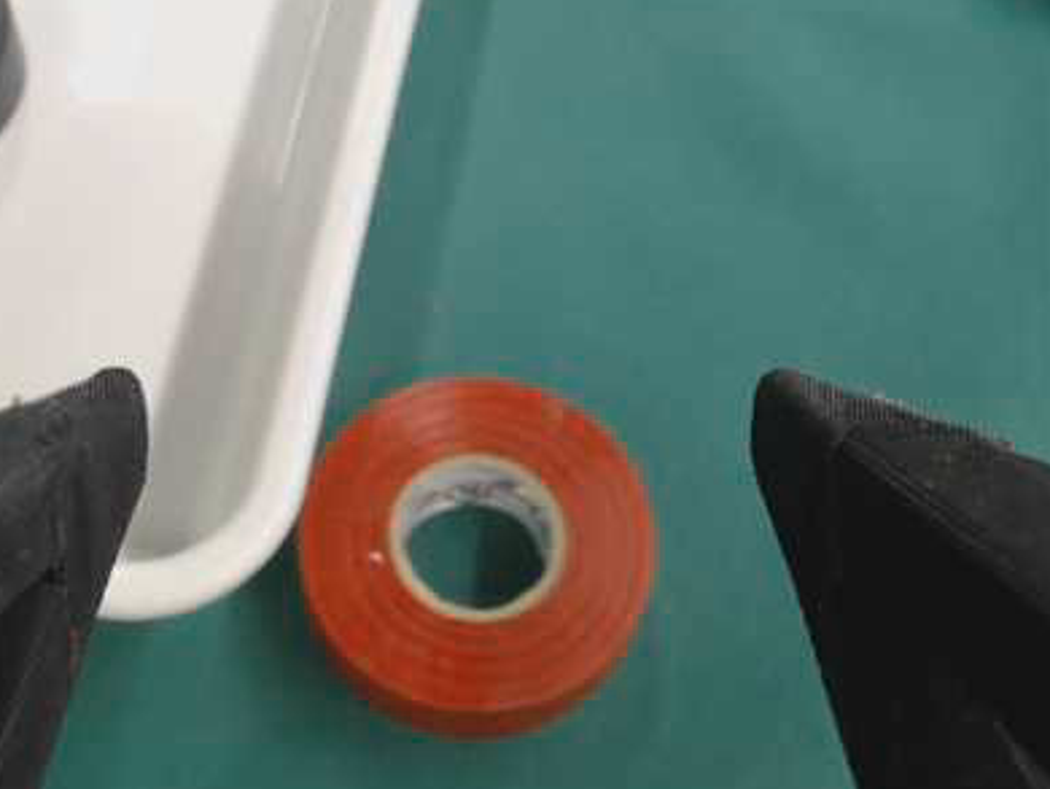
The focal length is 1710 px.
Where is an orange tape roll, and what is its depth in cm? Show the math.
Position in the image: (459, 442)
Edge pixels: (300, 558), (655, 558)
Span in pixels = 655 − 300 = 355 px
Real span ≈ 7.3 cm
Distance from the camera = focal length × real span / span in pixels = 1710 × 7.3 / 355 = 35.2 cm
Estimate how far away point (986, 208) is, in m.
0.420
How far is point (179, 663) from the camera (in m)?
0.357
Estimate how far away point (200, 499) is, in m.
0.374
